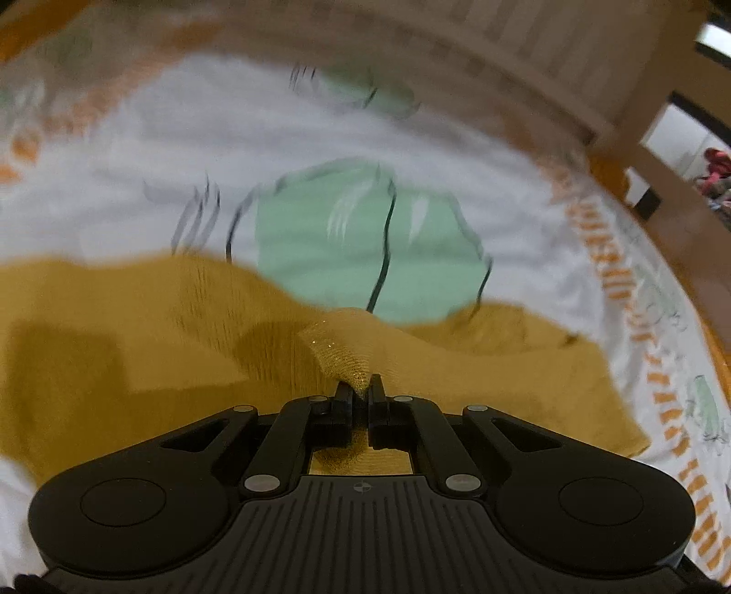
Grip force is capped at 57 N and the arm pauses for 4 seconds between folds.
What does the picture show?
A black two-fingered gripper pinches a tan cloth lying on a white patterned fabric with green shapes and an orange striped border.
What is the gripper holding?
A tan cloth
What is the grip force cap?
The grip force is capped at 57 N.
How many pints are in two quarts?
There are four pints in two quarts.
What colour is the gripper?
Black
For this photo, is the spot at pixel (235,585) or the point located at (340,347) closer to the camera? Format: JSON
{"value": "spot at pixel (235,585)"}
